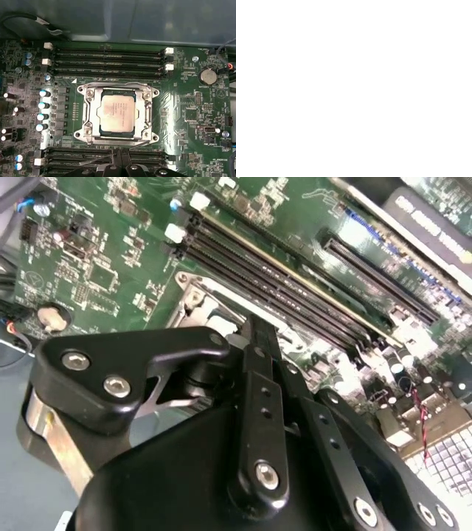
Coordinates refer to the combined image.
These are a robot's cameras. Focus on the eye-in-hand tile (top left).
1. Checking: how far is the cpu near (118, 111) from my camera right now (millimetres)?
200 millimetres from the camera.
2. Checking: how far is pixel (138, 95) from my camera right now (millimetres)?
205 millimetres from the camera.
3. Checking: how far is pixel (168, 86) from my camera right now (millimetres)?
216 millimetres from the camera.
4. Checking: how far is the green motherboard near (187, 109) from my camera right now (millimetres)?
214 millimetres from the camera.
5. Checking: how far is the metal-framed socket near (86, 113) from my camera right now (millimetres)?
202 millimetres from the camera.
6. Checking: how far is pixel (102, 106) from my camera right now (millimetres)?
201 millimetres from the camera.
